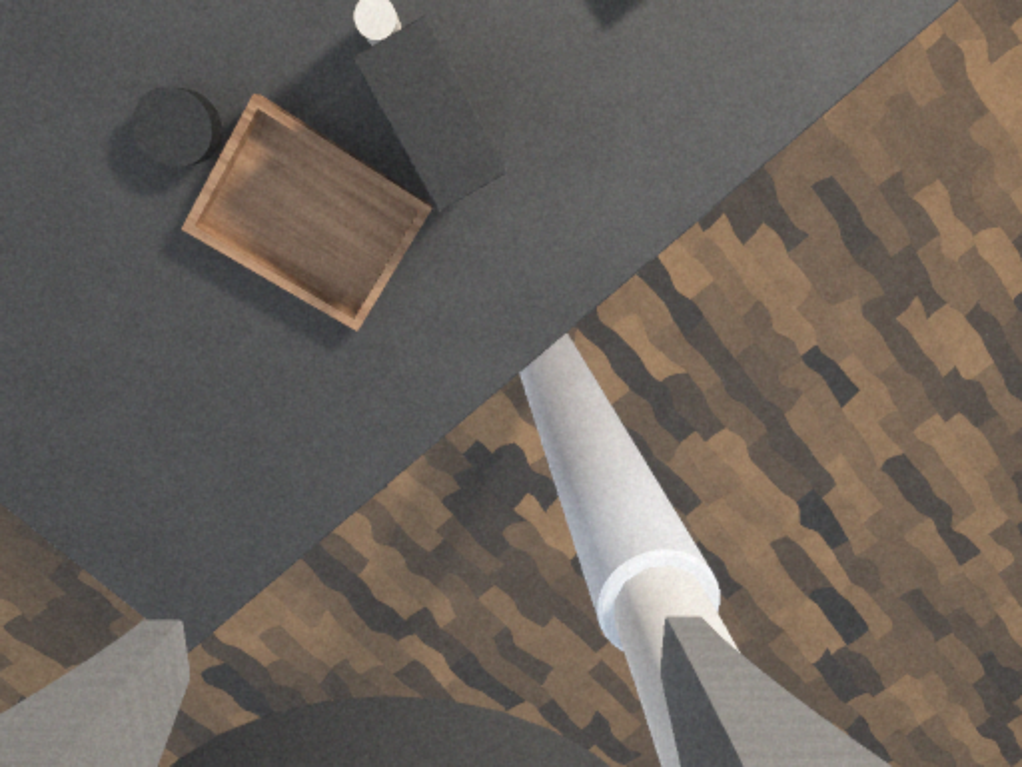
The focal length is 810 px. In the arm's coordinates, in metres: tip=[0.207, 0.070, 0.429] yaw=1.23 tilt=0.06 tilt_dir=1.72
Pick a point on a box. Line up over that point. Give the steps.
Box: at (430, 112)
Where the gripper would land: (435, 268)
Gap right in the picture ≈ 0.000 m
Gap up in the picture ≈ 0.093 m
Picture right, in the arm's axes = (cos(yaw), sin(yaw)) = (cos(1.23), sin(1.23)) = (0.334, 0.942)
Picture up, in the arm's axes = (-sin(yaw), cos(yaw)) = (-0.942, 0.334)
Move = gap right × picture right + gap up × picture up = 0.000 × (0.334, 0.942) + 0.093 × (-0.942, 0.334) = (-0.088, 0.031) m
New position = tip + move = (0.207, 0.070) + (-0.088, 0.031) = (0.119, 0.101) m
Length of the move = √((-0.088)² + 0.031²) = 0.093 m
Lined up already (within 0.02 m)? 0.093 ≥ 0.02, so no
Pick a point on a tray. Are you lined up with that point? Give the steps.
Tray: at (306, 212)
Where the gripper would land: (435, 268)
Gap right in the picture ≈ -0.077 m
Gap up in the picture ≈ 0.035 m
Picture right, in the arm's axes = (cos(yaw), sin(yaw)) = (cos(1.23), sin(1.23)) = (0.334, 0.942)
Picture up, in the arm's axes = (-sin(yaw), cos(yaw)) = (-0.942, 0.334)
Move = gap right × picture right + gap up × picture up = -0.077 × (0.334, 0.942) + 0.035 × (-0.942, 0.334) = (-0.059, -0.061) m
New position = tip + move = (0.207, 0.070) + (-0.059, -0.061) = (0.148, 0.009) m
Length of the move = √((-0.059)² + (-0.061)²) = 0.085 m
Lined up (within 0.02 m)? 0.085 ≥ 0.02, so no
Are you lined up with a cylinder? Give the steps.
Cylinder: at (376, 18)
Where the gripper would land: (435, 268)
Gap right in the picture ≈ -0.026 m
Gap up in the picture ≈ 0.137 m
Picture right, in the arm's axes = (cos(yaw), sin(yaw)) = (cos(1.23), sin(1.23)) = (0.334, 0.942)
Picture up, in the arm's axes = (-sin(yaw), cos(yaw)) = (-0.942, 0.334)
Move = gap right × picture right + gap up × picture up = -0.026 × (0.334, 0.942) + 0.137 × (-0.942, 0.334) = (-0.138, 0.021) m
New position = tip + move = (0.207, 0.070) + (-0.138, 0.021) = (0.069, 0.091) m
Length of the move = √((-0.138)² + 0.021²) = 0.140 m
Lined up (within 0.02 m)? 0.140 ≥ 0.02, so no
